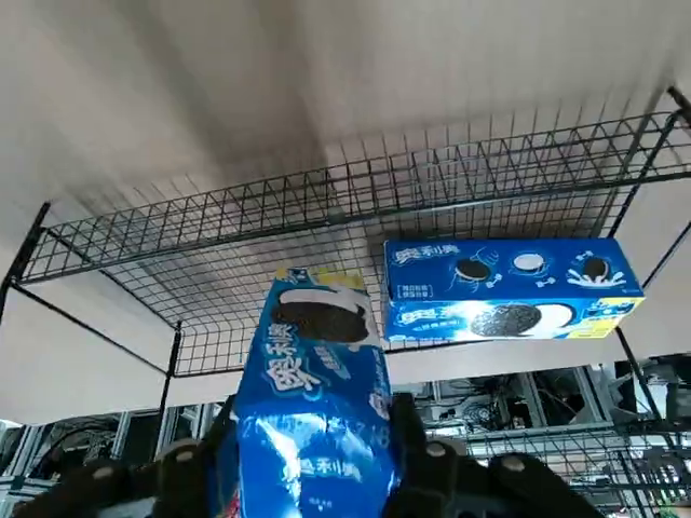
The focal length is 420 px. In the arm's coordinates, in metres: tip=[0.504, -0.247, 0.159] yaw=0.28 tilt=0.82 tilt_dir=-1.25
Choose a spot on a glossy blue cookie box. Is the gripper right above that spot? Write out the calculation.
Glossy blue cookie box: pixel (514, 286)
Going straight down, the gripper lands at: (322, 302)
Gap right in the picture ≈ 0.127 m
Gap up in the picture ≈ -0.081 m (measured in the arm's xy plane; from this camera angle, the point appears above the landing spot)
Picture right, in the arm's axes = (cos(yaw), sin(yaw)) = (cos(0.28), sin(0.28)) = (0.961, 0.276)
Picture up, in the arm's axes = (-sin(yaw), cos(yaw)) = (-0.276, 0.961)
Move = gap right · picture right + gap up · picture up = 0.127 · (0.961, 0.276) + (-0.081) · (-0.276, 0.961) = (0.144, -0.043) m
Goal = tip + move = (0.504, -0.247) + (0.144, -0.043) = (0.648, -0.290) m
Length of the move = √(0.144² + (-0.043)²) = 0.150 m
Lined up (within 0.02 m)? 0.150 ≥ 0.02, so no
